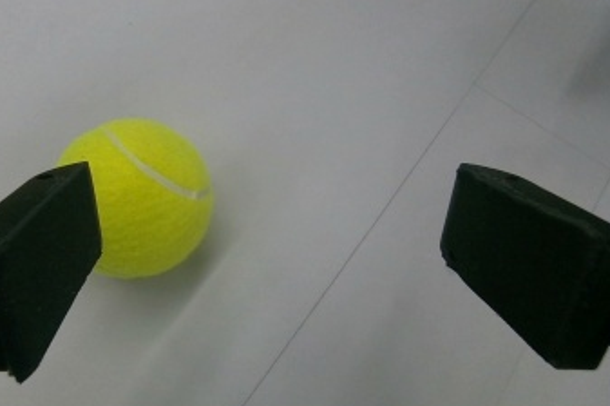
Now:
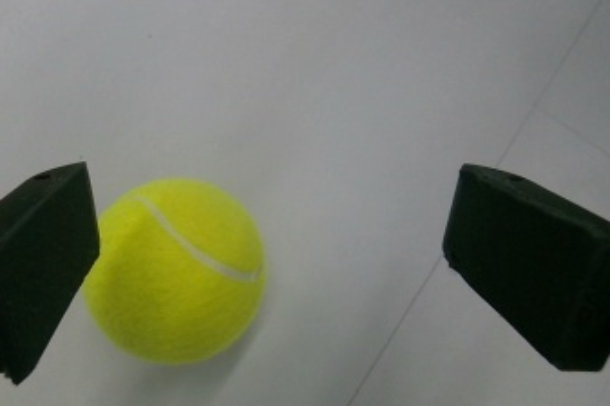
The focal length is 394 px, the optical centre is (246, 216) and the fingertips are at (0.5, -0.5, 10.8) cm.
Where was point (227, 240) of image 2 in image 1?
[176, 162]
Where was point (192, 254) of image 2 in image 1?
[146, 173]
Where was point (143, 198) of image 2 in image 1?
[108, 131]
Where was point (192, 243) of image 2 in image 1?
[145, 163]
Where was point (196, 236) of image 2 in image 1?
[149, 157]
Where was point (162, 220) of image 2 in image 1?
[121, 145]
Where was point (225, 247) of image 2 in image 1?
[174, 168]
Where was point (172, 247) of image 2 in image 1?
[129, 168]
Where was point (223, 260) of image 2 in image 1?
[172, 178]
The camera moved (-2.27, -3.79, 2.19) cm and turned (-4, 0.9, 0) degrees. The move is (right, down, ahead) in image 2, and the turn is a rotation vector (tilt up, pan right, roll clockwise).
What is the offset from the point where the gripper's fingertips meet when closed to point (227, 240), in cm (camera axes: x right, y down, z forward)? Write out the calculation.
Same point in image 1: (176, 162)
Lens distortion: small
Corrected for the turn = (176, 162) rotated by (4, -0.9, 0) degrees = (169, 133)
Disparity in y = 133 - 240 = -107 px
Pixels from centre = 133 - 216 = -83 px
Depth = (focal length * move down - pixels from centre * move ahead) / disparity = (394 * (-3.79) - (-83) * 2.19) / (-107) = (-1493.26 - (-181.77)) / (-107) = -1311.49 / (-107) = 12.3 cm
Right of the camera = (x - centre x) * depth / focal length = (227 - 246) * 12.3 / 394 = -0.6 cm
Down from the camera = (y - centre y) * depth / focal length = (240 - 216) * 12.3 / 394 = 0.7 cm
From the fingertips = (right, down, depth) - fingertips = (-0.6, 0.7, 12.3) - (0.5, -0.5, 10.8) = (-1.1, 1.2, 1.5) cm
Is that point where the fingertips would close? maybe
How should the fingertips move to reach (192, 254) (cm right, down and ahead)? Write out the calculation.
Same point in image 1: (146, 173)
Lens distortion: small
Corrected for the turn = (146, 173) rotated by (4, -0.9, 0) degrees = (138, 145)
Disparity in y = 145 - 254 = -109 px
Pixels from centre = 145 - 216 = -71 px
Depth = (focal length * move down - pixels from centre * move ahead) / disparity = (394 * (-3.79) - (-71) * 2.19) / (-109) = (-1493.26 - (-155.49)) / (-109) = -1337.77 / (-109) = 12.3 cm
Right of the camera = (x - centre x) * depth / focal length = (192 - 246) * 12.3 / 394 = -1.7 cm
Down from the camera = (y - centre y) * depth / focal length = (254 - 216) * 12.3 / 394 = 1.2 cm
From the fingertips = (right, down, depth) - fingertips = (-1.7, 1.2, 12.3) - (0.5, -0.5, 10.8) = (-2.2, 1.7, 1.5) cm
Is that point where the fingertips would close? no
